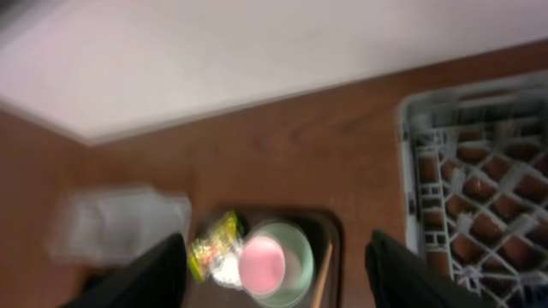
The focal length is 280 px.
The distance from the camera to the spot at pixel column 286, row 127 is 22.8 inches.
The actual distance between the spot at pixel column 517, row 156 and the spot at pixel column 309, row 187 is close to 11.6 inches.
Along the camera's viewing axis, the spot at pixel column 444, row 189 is 15.1 inches out.
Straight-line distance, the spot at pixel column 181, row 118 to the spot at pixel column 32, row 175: 20.8 inches.
